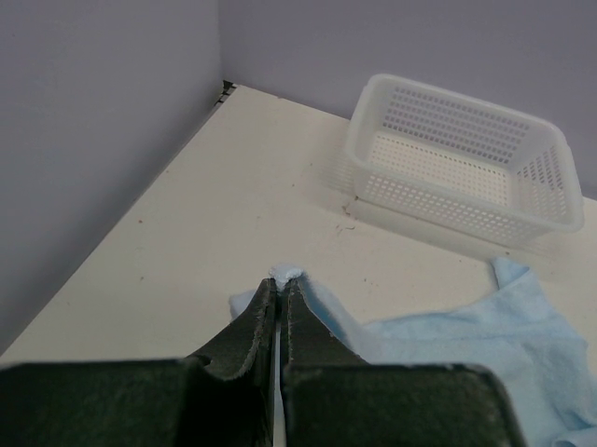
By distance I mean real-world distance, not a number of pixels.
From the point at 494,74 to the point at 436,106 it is 10.3 centimetres.
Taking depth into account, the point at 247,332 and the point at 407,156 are 64.2 centimetres apart.
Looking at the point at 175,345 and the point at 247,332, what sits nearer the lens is the point at 247,332.
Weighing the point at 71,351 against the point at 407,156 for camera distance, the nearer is the point at 71,351.
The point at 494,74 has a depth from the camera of 60.0 centimetres.
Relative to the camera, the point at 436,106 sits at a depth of 65.7 centimetres.
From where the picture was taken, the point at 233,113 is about 69.7 centimetres away.
